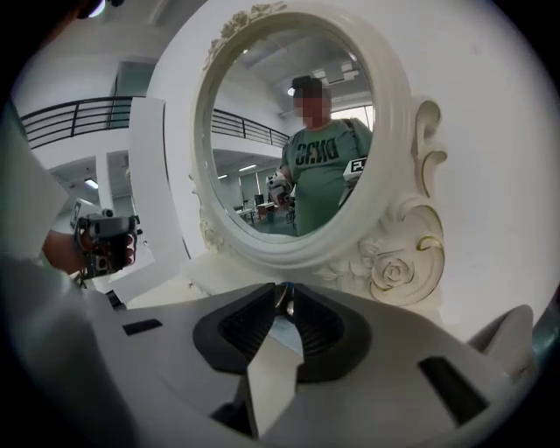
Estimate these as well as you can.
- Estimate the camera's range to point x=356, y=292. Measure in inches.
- 8.0 in
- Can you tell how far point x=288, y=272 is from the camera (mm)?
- 291 mm
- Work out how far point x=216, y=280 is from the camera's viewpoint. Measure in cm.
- 33.9 cm
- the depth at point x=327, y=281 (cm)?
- 23.5 cm
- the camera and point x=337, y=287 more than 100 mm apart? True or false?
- true
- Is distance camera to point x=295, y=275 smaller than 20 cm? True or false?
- false
